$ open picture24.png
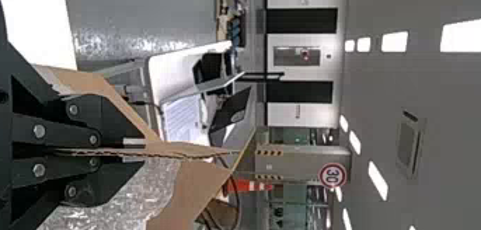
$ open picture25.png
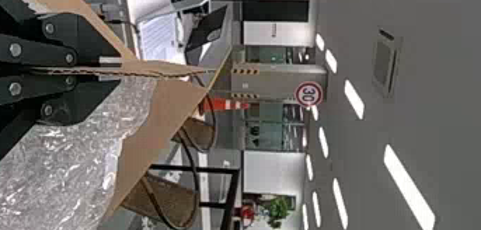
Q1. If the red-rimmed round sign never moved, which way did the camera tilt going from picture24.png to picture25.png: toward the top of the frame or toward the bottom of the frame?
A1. Toward the bottom of the frame.

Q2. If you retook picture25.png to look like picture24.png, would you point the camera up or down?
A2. Up.

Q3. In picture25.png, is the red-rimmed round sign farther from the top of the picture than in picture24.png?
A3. No.

